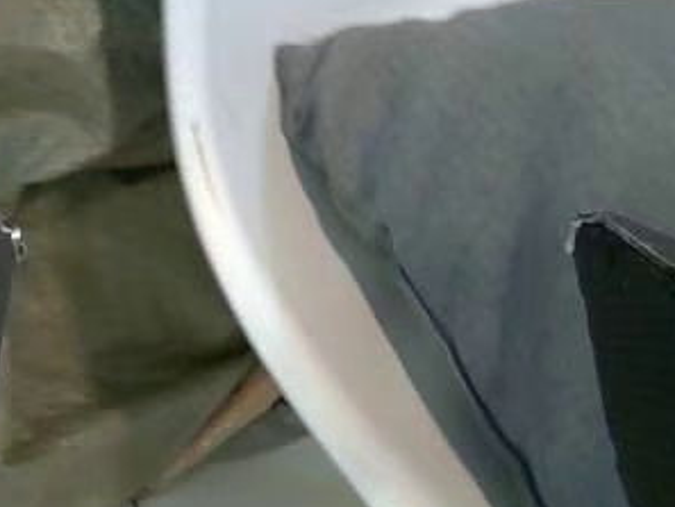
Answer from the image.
the spot at (94,46) distance to camera: 38.9 centimetres
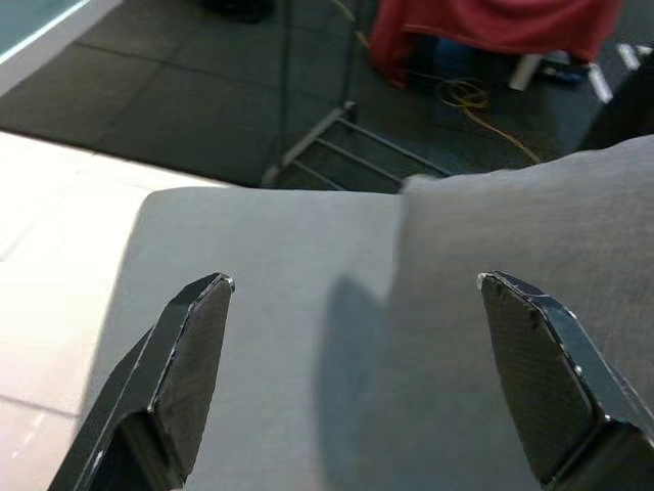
the spot at (558,441) distance to camera: 7.6 centimetres
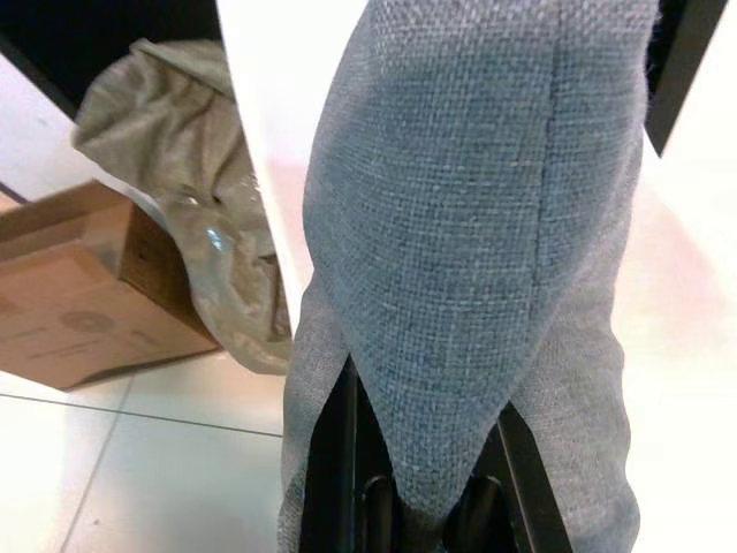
the spot at (371,466) distance to camera: 6.4 centimetres
